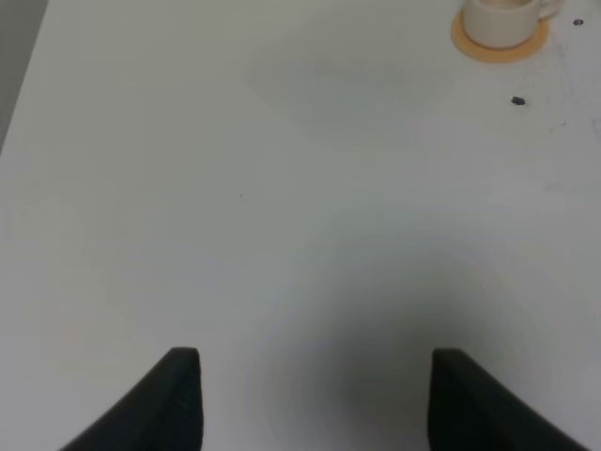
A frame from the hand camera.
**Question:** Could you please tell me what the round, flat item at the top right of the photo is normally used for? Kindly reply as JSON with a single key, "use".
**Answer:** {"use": "protecting a table surface from heat, moisture or marks"}

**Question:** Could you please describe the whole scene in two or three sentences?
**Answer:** The view looks down on a mostly empty, pale grey, slightly glossy tabletop. A cream-coloured cup sits on a round tan coaster at the top right, with a few small dark bits nearby. Two dark gripper fingers reach in from the bottom edge.

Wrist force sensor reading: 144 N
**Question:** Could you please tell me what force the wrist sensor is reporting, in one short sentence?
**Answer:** The wrist force sensor is reporting 144 N.

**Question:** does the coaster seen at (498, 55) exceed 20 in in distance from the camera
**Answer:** No

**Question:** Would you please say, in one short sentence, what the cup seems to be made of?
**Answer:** The cup seems to be made of glazed ceramic.

